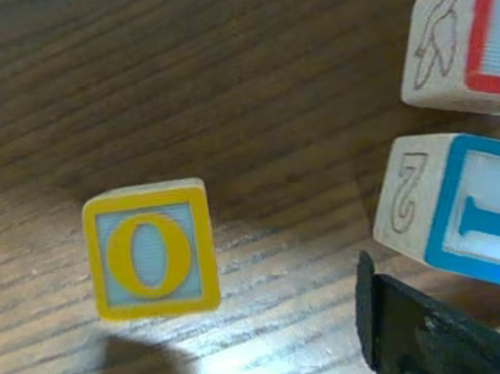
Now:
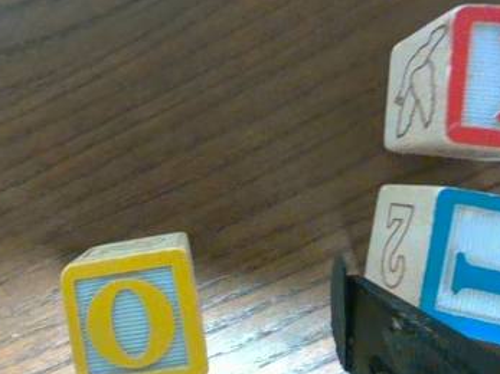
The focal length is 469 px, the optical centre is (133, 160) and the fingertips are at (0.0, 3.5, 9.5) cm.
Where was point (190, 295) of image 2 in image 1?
[206, 231]
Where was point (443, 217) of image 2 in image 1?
[455, 163]
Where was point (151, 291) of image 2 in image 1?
[169, 225]
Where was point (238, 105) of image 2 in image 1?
[258, 55]
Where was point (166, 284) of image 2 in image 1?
[183, 219]
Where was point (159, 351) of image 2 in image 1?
[174, 283]
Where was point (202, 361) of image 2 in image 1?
[214, 296]
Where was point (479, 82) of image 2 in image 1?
out of view
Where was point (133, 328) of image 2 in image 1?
[150, 260]
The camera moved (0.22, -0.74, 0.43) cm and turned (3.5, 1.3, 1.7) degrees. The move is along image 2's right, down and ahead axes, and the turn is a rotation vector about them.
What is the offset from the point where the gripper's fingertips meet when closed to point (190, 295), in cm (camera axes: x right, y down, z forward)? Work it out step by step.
In image 1: (206, 231)
Lens distortion: small
With the camera's turn undone = (206, 231) rotated by (-3.5, -1.3, -1.7) degrees = (198, 258)
Parallax in y = 258 − 295 = -37 px
Pixels from centre = 258 − 160 = 98 px
Depth = (focal length × move down − pixels from centre × move ahead) / parallax = (469 × (-0.74) − 98 × 0.43) / (-37) = (-347.06 − 42.14) / (-37) = -389.2 / (-37) = 10.5 cm
Right of the camera = (x − centre x) × depth / focal length = (190 − 133) × 10.5 / 469 = 1.3 cm
Down from the camera = (y − centre y) × depth / focal length = (295 − 160) × 10.5 / 469 = 3.0 cm
From the fingertips = (right, down, depth) − fingertips = (1.3, 3.0, 10.5) − (0.0, 3.5, 9.5) = (1.3, -0.5, 1.0) cm
Between the fingers? maybe
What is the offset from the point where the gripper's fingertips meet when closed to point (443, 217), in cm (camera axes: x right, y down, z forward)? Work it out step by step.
In image 1: (455, 163)
Lens distortion: small
With the camera's turn undone = (455, 163) rotated by (-3.5, -1.3, -1.7) degrees = (440, 182)
Parallax in y = 182 − 217 = -35 px
Pixels from centre = 182 − 160 = 22 px
Depth = (focal length × move down − pixels from centre × move ahead) / parallax = (469 × (-0.74) − 22 × 0.43) / (-35) = (-347.06 − 9.46) / (-35) = -356.52 / (-35) = 10.2 cm
Right of the camera = (x − centre x) × depth / focal length = (443 − 133) × 10.2 / 469 = 6.7 cm
Down from the camera = (y − centre y) × depth / focal length = (217 − 160) × 10.2 / 469 = 1.2 cm
From the fingertips = (right, down, depth) − fingertips = (6.7, 1.2, 10.2) − (0.0, 3.5, 9.5) = (6.7, -2.3, 0.7) cm
Between the fingers? no
